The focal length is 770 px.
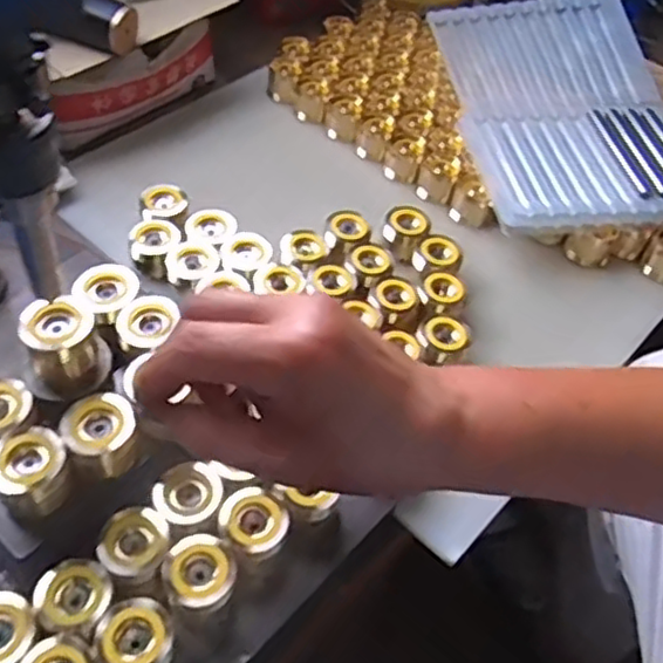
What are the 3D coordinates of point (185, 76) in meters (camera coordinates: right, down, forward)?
(-0.153, -0.268, 0.784)

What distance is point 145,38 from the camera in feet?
2.292

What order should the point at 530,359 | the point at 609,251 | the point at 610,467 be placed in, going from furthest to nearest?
the point at 609,251 > the point at 530,359 > the point at 610,467

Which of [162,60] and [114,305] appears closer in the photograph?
[114,305]

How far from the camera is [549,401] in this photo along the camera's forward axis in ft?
1.065

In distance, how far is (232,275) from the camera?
2.010 ft

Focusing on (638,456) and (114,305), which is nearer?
(638,456)

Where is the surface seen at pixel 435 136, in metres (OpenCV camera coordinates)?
(0.105, -0.199, 0.768)

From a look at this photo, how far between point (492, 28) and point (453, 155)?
0.193 m

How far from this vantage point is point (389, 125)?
2.526 feet

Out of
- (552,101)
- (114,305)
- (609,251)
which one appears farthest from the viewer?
(552,101)

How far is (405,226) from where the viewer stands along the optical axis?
0.674 m

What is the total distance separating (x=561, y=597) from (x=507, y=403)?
59.4 centimetres

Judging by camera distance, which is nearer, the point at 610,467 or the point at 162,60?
the point at 610,467

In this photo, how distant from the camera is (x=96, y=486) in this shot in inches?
17.95

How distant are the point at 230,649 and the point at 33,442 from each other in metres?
0.164

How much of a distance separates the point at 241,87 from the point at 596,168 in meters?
0.382

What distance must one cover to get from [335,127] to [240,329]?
21.17 inches

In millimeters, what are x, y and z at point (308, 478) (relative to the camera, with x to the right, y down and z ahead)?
(-9, 57, 307)

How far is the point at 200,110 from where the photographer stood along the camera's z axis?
2.771 feet

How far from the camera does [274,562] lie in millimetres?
486

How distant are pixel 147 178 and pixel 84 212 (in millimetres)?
189

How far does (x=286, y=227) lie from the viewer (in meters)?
0.834
